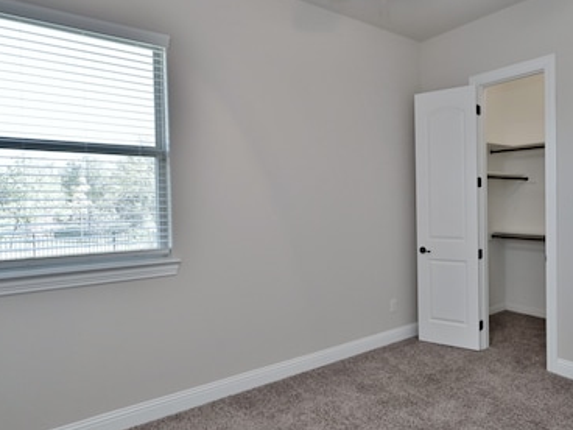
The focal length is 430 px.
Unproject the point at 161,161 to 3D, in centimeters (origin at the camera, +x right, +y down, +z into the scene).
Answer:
(-74, -33, 282)

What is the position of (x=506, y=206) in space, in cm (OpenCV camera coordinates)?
(251, -10, 449)

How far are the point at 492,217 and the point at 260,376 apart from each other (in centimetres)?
311

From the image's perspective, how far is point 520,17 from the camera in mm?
3019

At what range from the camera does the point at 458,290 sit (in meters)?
3.50

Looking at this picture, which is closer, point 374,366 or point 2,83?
point 2,83

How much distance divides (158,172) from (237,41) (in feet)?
3.45

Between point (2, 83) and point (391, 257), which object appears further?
point (391, 257)

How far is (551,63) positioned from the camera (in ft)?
9.25

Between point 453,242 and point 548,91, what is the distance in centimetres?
142

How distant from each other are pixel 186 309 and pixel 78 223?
0.80m

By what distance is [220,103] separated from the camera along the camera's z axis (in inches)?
117

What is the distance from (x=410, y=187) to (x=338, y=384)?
1879 mm

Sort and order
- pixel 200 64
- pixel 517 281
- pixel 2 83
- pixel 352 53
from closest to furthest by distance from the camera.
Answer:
pixel 2 83 → pixel 200 64 → pixel 352 53 → pixel 517 281

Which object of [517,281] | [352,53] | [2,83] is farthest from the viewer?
[517,281]

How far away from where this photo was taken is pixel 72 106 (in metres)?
2.56

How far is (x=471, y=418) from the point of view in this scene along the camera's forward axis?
2372mm

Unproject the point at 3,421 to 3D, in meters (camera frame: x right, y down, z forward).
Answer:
(-1.37, 1.03, 2.44)

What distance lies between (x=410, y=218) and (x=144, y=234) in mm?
2310

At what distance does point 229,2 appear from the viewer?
3001 mm

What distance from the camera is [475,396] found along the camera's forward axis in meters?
2.62

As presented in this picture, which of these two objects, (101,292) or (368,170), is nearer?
(101,292)

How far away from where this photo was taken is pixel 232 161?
9.93ft
